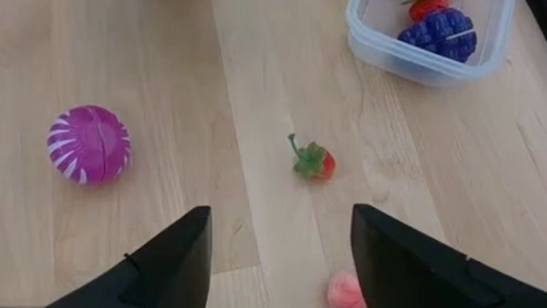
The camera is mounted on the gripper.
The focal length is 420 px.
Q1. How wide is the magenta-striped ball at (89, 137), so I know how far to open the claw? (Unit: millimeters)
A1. 53 millimeters.

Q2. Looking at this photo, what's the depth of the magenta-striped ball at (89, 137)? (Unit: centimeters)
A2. 27.5 centimeters.

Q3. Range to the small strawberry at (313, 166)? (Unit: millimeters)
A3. 307 millimeters.

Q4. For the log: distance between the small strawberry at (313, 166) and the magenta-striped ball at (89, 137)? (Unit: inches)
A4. 6.3 inches.

